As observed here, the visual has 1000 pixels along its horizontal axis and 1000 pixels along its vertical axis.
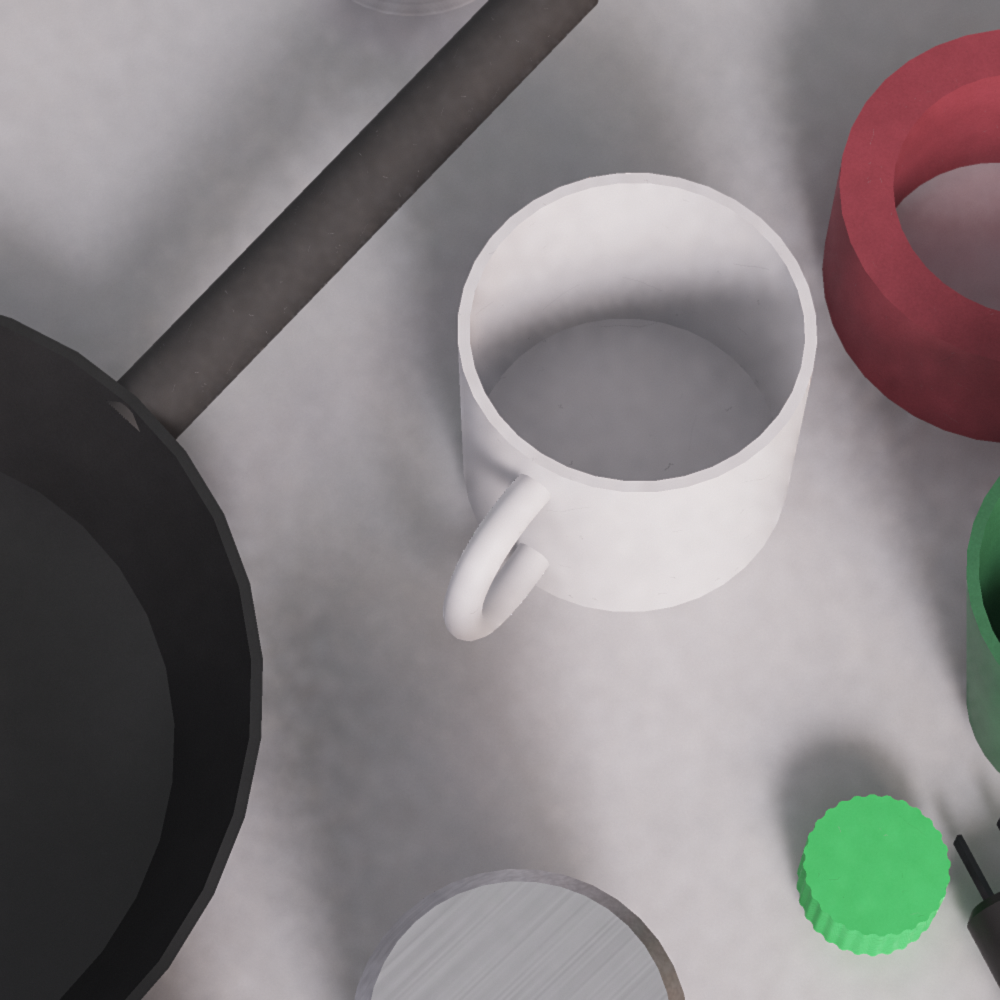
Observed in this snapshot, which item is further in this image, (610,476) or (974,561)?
(610,476)

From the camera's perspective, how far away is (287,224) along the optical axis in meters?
0.756

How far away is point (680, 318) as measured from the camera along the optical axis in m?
0.795

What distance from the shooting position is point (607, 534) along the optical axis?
72.2cm

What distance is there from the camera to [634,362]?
2.610ft

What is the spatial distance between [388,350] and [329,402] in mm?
23

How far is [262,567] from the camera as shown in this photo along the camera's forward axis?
0.775 metres

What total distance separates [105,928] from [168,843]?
0.027 m

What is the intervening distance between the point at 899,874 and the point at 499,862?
0.104 metres

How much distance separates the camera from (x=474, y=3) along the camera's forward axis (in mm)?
849

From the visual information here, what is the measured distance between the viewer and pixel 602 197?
73.7 centimetres

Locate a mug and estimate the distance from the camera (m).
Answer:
(626, 388), 0.792 m

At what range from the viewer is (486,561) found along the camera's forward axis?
27.70 inches

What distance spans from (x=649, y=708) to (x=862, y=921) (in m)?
0.084

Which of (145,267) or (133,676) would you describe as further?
(145,267)

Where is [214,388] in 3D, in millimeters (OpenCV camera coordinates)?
(-76, -30, 754)

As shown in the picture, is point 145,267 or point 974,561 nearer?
point 974,561

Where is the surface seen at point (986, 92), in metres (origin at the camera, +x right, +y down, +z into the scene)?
(0.135, -0.113, 0.789)
